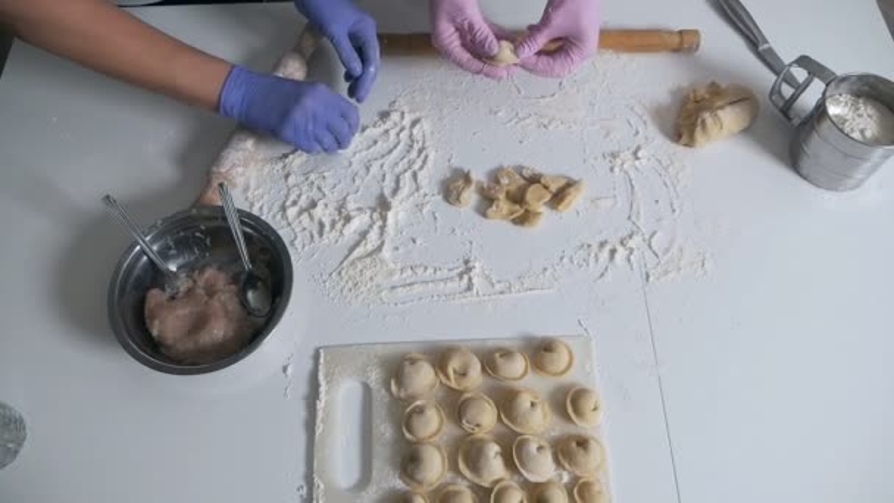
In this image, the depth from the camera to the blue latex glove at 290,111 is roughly 103.0 cm.
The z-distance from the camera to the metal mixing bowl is 100.8 cm.
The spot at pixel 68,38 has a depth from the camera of 102.5 cm.
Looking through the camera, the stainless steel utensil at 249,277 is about 97.5 cm away.
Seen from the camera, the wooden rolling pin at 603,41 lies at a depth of 112.1 cm.
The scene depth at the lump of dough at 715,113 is 104.9 cm.
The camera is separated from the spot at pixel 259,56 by 115.3 cm.
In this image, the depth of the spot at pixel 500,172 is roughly 105.1 cm.
